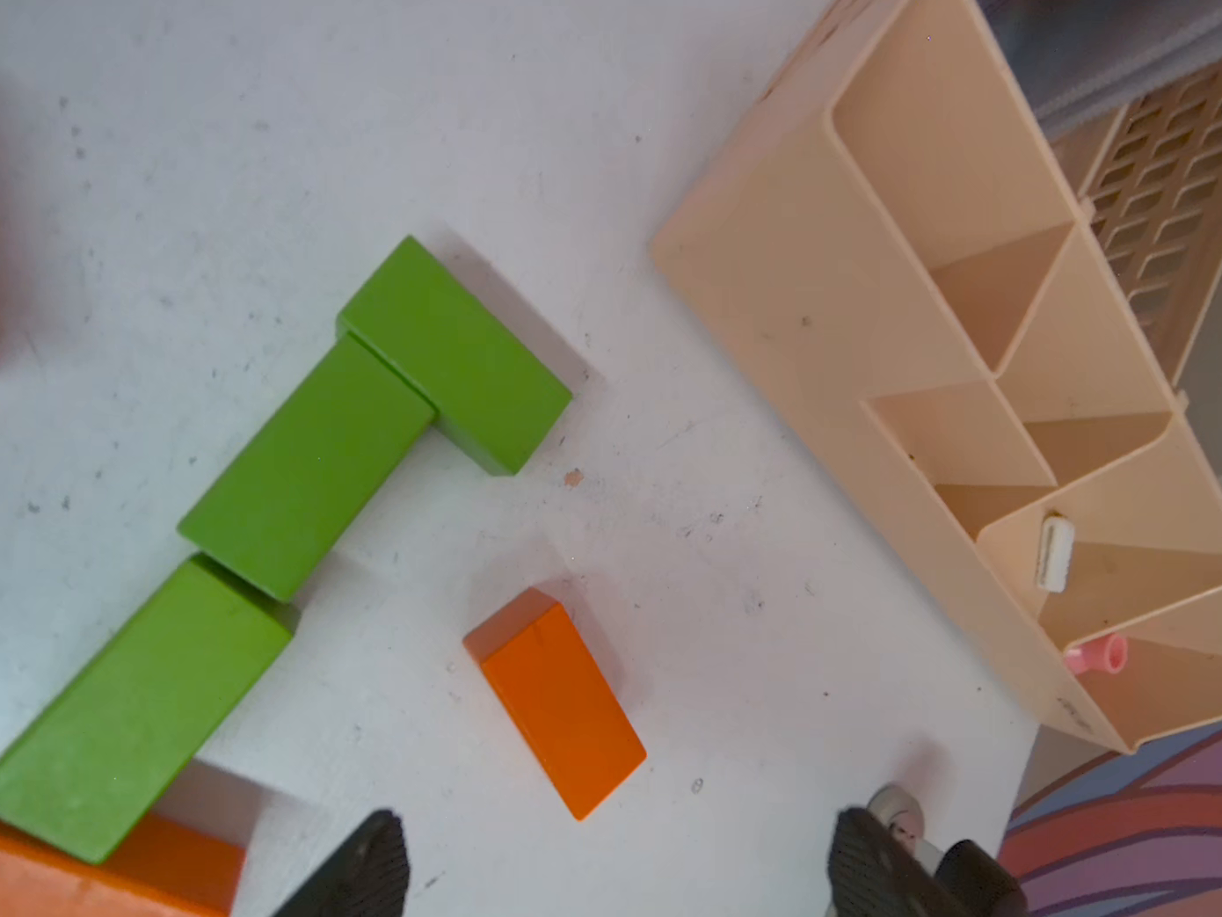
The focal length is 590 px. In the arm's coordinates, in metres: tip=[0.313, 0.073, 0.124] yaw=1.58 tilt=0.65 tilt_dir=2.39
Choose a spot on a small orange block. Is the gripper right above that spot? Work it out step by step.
Small orange block: at (556, 701)
Spot straight below the gripper: (493, 686)
Gap right in the picture ≈ 0.019 m
Gap up in the picture ≈ -0.006 m
Picture right, in the arm's axes = (cos(yaw), sin(yaw)) = (cos(1.58), sin(1.58)) = (-0.009, 1.000)
Picture up, in the arm's axes = (-sin(yaw), cos(yaw)) = (-1.000, -0.009)
Move = gap right × picture right + gap up × picture up = 0.019 × (-0.009, 1.000) + (-0.006) × (-1.000, -0.009) = (0.006, 0.019) m
Goal = tip + move = (0.313, 0.073) + (0.006, 0.019) = (0.319, 0.092) m
Length of the move = √(0.006² + 0.019²) = 0.01992 m
Lined up (within 0.02 m)? 0.01992 < 0.02, so yes
